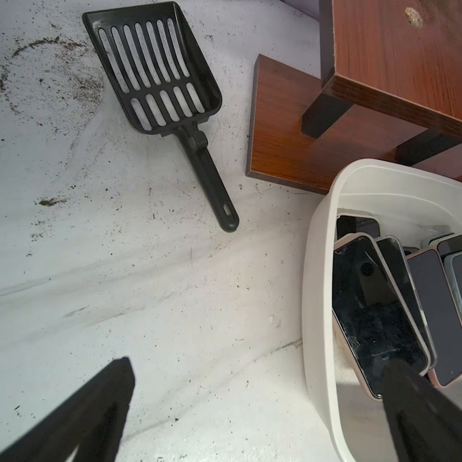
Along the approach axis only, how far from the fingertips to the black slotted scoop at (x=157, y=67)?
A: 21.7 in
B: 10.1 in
B
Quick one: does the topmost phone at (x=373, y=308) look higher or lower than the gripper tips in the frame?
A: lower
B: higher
B
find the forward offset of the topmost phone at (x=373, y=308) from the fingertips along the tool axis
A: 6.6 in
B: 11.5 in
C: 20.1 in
A
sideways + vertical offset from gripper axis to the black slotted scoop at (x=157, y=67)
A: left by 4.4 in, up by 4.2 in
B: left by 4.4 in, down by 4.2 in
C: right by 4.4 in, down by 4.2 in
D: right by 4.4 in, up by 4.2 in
A
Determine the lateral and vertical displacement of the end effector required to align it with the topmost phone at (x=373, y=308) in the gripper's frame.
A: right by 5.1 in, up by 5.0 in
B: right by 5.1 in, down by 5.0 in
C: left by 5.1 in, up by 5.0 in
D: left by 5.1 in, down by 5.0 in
B
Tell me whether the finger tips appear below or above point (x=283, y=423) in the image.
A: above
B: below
A
